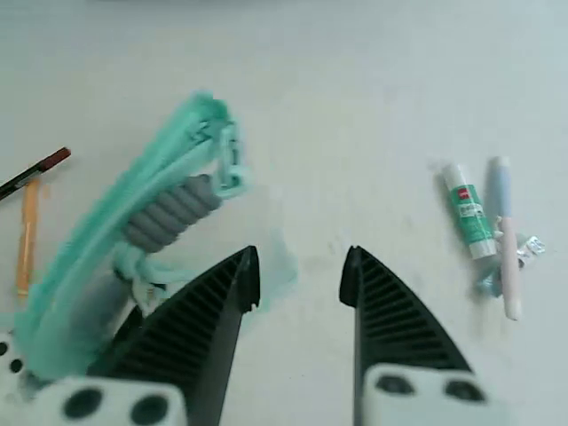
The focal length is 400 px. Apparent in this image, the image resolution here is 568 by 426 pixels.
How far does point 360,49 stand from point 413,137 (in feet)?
0.367

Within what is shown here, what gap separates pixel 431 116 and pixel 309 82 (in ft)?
0.414

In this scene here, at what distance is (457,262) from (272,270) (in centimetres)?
15.8

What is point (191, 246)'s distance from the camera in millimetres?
373

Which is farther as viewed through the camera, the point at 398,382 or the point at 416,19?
the point at 416,19

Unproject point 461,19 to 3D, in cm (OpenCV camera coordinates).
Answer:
(17.1, -19.7, 40.8)

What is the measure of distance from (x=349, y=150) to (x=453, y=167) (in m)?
0.096

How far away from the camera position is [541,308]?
1.057 feet

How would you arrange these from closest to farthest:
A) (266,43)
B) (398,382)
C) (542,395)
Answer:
(398,382) → (542,395) → (266,43)

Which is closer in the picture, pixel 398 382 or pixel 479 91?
pixel 398 382

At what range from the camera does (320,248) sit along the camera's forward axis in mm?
358

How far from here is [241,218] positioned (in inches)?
14.76

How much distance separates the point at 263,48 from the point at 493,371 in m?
0.372

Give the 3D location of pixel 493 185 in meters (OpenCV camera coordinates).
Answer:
(0.178, -0.025, 0.355)

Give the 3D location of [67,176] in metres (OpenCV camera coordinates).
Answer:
(-0.231, -0.038, 0.411)

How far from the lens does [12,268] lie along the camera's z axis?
0.387m

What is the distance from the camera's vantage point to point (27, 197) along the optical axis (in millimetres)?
407

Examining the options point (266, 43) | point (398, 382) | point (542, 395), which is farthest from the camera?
point (266, 43)

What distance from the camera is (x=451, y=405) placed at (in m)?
0.073

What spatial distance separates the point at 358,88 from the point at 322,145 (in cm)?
7.1

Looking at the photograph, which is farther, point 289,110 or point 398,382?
point 289,110

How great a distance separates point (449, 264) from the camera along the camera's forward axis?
13.39 inches

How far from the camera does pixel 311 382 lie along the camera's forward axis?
0.326 m
